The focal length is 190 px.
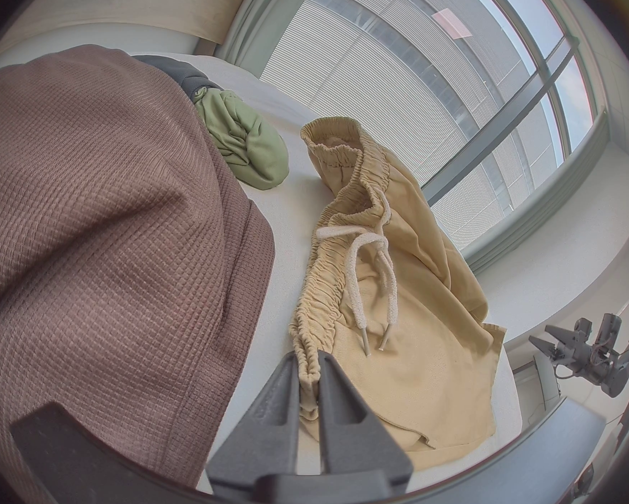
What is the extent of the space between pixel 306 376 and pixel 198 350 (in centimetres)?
4.3

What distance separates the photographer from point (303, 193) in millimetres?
199

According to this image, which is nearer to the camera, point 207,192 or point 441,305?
point 207,192

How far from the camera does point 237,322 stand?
7.9cm

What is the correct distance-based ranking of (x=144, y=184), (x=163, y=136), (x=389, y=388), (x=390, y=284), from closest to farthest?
(x=144, y=184)
(x=163, y=136)
(x=389, y=388)
(x=390, y=284)

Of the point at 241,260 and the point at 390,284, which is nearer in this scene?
the point at 241,260

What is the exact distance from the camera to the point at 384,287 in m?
0.154

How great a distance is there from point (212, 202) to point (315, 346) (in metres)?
0.088

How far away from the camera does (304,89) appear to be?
856 mm

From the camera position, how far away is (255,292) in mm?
95

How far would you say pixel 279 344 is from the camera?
9.3cm

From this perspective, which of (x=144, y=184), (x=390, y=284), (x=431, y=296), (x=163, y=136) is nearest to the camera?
(x=144, y=184)

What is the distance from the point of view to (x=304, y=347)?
0.083 metres

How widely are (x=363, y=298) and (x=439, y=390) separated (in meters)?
0.131

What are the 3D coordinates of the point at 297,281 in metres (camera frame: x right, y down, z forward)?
(-0.011, 0.020, 0.125)

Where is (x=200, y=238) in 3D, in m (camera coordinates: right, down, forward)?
(-0.049, -0.006, 0.072)

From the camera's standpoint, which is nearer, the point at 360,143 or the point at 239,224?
the point at 239,224

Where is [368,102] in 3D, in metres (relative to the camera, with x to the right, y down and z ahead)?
(0.332, -0.883, 0.907)

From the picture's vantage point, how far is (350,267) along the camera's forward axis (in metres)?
0.125

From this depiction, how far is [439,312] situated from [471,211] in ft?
5.446

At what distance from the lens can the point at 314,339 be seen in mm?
91

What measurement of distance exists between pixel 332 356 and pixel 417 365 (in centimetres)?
12.6

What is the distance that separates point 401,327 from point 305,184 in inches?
7.30
